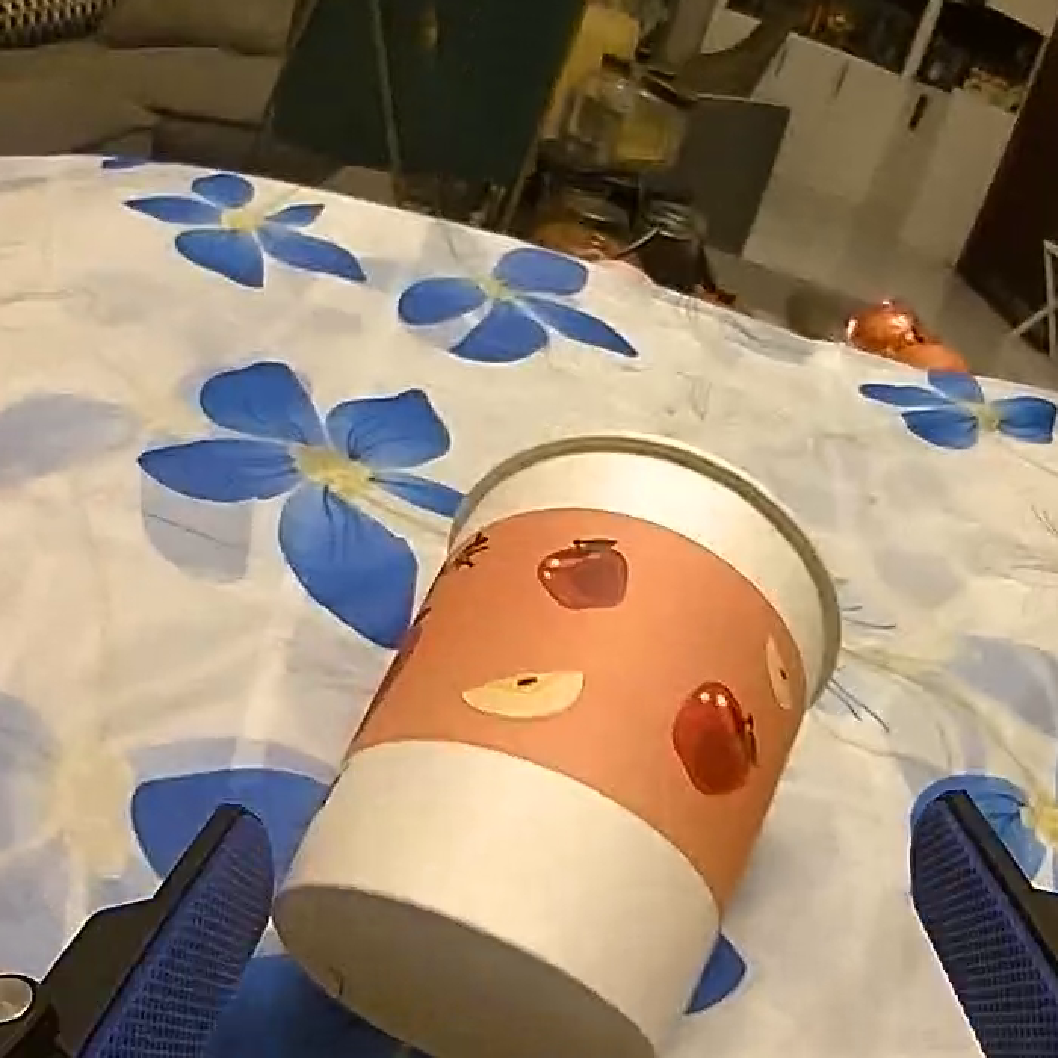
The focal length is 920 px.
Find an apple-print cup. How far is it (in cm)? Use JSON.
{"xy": [569, 761], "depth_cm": 10.0}
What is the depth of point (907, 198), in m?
4.029
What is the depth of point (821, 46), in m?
4.055
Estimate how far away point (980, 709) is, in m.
0.223
